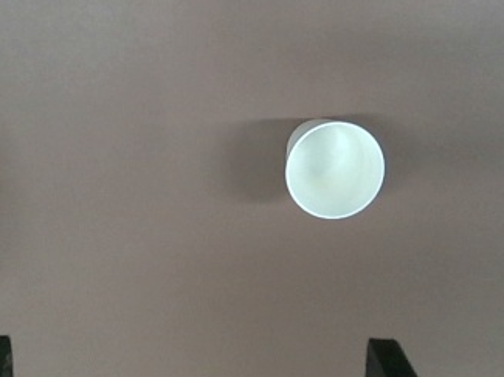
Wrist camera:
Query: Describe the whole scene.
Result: A plain grayish-brown surface fills the view, seen from above. An empty white cup stands on it right of center, casting soft shadows to either side. Two dark gripper tips show at the bottom, one in the left corner and one toward the right.
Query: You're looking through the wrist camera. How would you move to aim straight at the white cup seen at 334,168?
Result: 10.7 cm to the right and 0.6 cm up to line up with the white cup seen at 334,168.
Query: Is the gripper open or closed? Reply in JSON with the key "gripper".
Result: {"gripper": "open"}
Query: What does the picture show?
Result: A white cup stands on a plain grayish-brown surface, with dark gripper tips at the bottom edge.
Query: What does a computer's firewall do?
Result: Blocks unwanted network traffic
